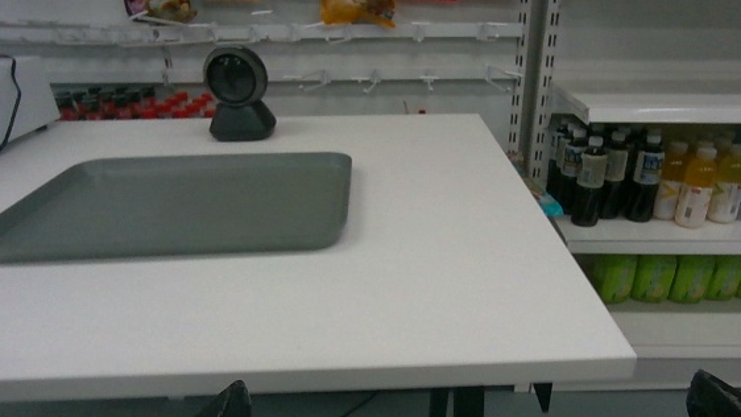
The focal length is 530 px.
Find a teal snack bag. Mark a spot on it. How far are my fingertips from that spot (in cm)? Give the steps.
Where the fingertips would meet: pixel (462, 393), depth ≈ 10.1 cm
Teal snack bag: pixel (694, 269), depth ≈ 140.3 cm
Forward = object depth - fingertip depth = 140.3 - 10.1 = 130.2 cm
Right of the fingertips ≈ 73.6 cm
Down from the fingertips ≈ -3.3 cm
Straight-line distance = √(forward² + right² + down²) = √(130.2² + 73.6² + (-3.3)²) = 149.6 cm
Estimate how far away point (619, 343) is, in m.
0.378
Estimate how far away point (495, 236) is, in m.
0.532
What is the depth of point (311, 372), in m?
0.361
